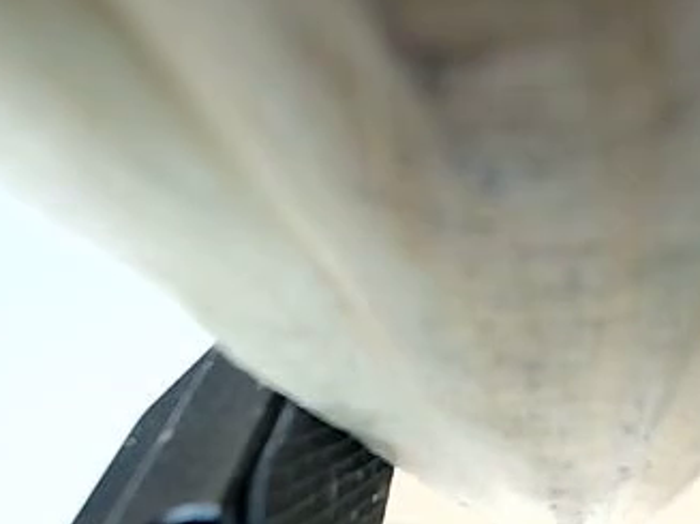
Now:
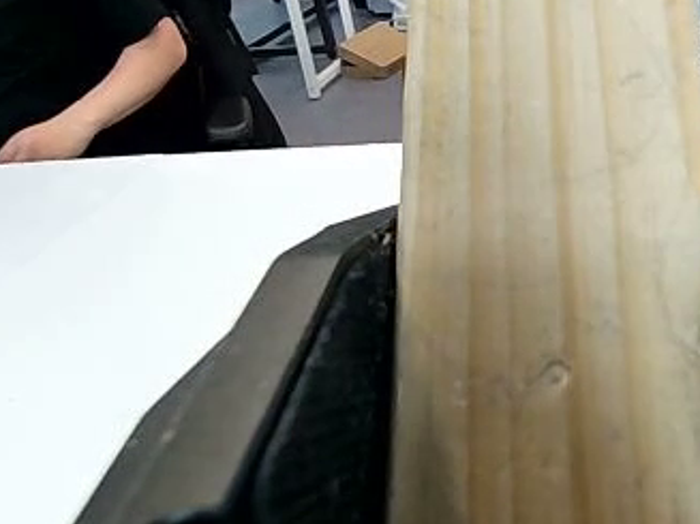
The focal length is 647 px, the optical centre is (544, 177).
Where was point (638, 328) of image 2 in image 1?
moved
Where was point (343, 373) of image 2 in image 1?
on the gripper
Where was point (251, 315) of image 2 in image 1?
on the gripper
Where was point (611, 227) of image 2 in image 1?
moved
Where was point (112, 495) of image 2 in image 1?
on the gripper
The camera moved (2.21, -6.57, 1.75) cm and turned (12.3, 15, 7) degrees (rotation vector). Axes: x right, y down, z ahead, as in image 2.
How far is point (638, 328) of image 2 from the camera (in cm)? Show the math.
Match in image 1: it moved, so can't triangulate
Estimated depth ≈ 7.4 cm
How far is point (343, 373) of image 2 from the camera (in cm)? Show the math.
Match in image 1: it moves with the camera, so can't triangulate
Estimated depth ≈ 6.5 cm
